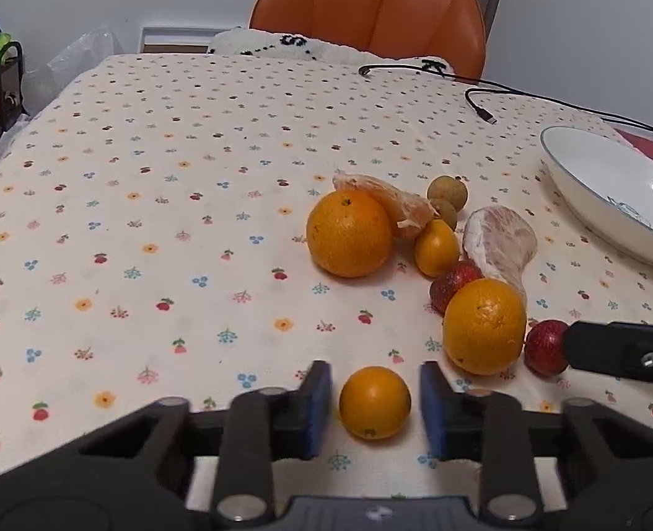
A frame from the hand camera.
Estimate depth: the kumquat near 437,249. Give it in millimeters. around 222 mm
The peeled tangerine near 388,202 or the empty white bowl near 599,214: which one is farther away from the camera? the empty white bowl
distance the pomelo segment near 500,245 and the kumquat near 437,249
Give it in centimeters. around 4.3 cm
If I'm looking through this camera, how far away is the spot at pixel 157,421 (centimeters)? around 9.0 cm
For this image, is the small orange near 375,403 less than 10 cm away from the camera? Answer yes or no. no
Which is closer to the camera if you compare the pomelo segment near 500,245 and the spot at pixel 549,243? the pomelo segment near 500,245
